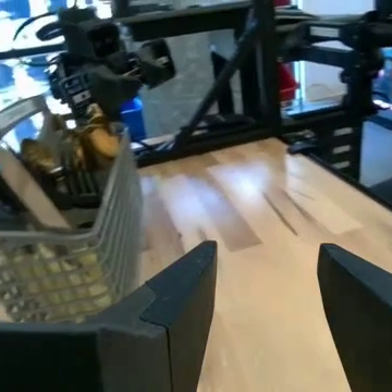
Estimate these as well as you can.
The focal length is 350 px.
- L/R of the caddy at x=49, y=256 w.r.t. gripper: left
- the caddy at x=49, y=256 offset from the gripper tips along pointing direction: 0.137 m
